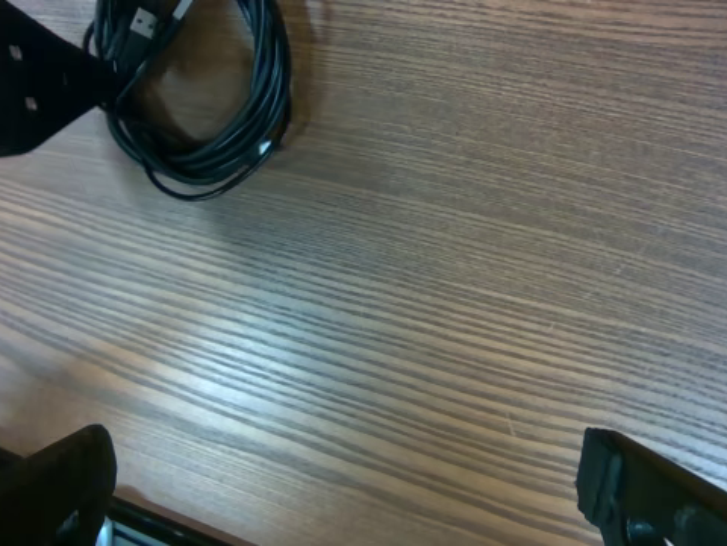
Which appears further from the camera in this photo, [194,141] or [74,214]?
[74,214]

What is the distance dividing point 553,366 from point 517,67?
142 millimetres

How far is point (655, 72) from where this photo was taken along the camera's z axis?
0.201 metres

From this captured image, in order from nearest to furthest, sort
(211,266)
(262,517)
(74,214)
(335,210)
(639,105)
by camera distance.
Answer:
(639,105)
(335,210)
(211,266)
(74,214)
(262,517)

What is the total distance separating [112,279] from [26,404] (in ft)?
0.506

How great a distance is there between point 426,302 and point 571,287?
0.070 m

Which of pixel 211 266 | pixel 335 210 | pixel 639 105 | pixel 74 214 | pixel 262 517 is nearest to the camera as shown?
pixel 639 105

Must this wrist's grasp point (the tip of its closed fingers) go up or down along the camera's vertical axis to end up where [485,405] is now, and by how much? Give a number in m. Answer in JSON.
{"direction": "down", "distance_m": 0.036}

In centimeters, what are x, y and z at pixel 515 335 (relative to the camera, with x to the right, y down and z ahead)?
(7.6, 3.1, 24.7)

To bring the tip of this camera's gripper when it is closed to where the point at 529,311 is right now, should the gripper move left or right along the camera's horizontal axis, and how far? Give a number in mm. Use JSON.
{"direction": "right", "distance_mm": 83}

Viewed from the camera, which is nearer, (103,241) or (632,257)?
(632,257)

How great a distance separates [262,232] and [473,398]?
0.146 m

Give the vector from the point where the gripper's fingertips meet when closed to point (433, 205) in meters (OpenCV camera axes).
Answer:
(0.037, -0.068, 0.148)

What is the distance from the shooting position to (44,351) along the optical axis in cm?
35.5

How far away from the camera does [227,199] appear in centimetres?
27.6

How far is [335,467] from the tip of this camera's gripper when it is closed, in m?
0.226

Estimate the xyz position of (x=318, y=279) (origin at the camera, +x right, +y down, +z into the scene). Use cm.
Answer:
(-2.5, 0.4, 27.2)

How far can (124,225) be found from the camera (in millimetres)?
302

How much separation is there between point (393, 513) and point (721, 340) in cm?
20.0

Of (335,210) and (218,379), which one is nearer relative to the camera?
(335,210)

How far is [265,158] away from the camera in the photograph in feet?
0.837

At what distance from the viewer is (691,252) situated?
0.214 m

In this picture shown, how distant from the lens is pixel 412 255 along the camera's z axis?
0.252m

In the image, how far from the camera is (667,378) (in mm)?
231

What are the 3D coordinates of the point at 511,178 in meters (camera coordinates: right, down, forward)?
(0.068, -0.044, 0.228)

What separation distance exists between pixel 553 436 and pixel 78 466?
0.766 ft

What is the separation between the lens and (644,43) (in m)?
0.200
